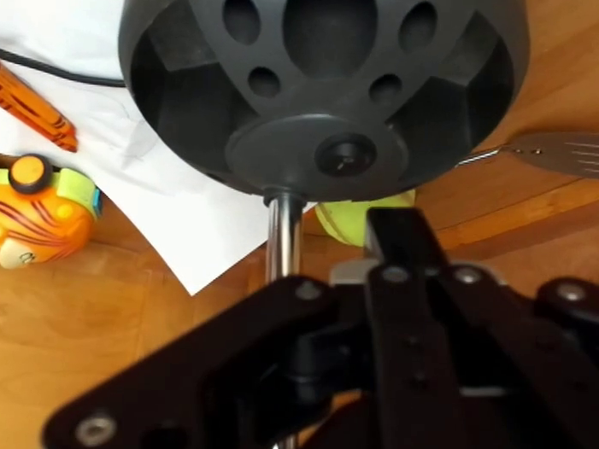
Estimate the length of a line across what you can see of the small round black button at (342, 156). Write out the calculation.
Physical size ≈ 2.2 cm
Opposite edges: (316, 163), (375, 149)
Size in the image = √((375 - 316)² + (163 - 149)²) = 61 px
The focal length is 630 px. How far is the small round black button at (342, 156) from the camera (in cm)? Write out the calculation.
Depth = focal length × physical size / size in the image = 630 × 2.2 / 61 = 22.7 cm
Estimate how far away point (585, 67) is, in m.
0.32
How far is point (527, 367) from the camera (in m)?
0.09
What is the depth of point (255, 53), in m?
0.20
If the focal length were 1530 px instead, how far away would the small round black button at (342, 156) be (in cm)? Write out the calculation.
Depth = focal length × physical size / size in the image = 1530 × 2.2 / 61 = 55.2 cm
